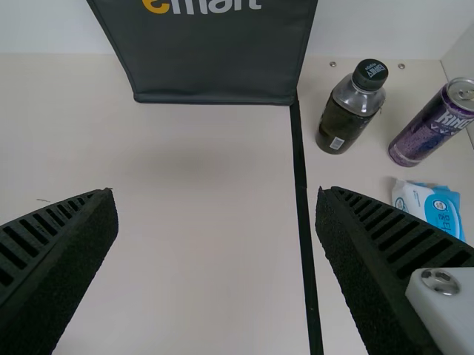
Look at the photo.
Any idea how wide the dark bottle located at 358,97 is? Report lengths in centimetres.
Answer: approximately 6.6cm
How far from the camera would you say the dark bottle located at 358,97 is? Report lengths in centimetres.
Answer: approximately 38.8cm
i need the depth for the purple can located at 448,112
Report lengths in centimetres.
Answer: approximately 37.1cm
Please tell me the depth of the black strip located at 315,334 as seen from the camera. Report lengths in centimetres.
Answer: approximately 38.4cm
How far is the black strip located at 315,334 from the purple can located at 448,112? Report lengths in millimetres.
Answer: approximately 339mm
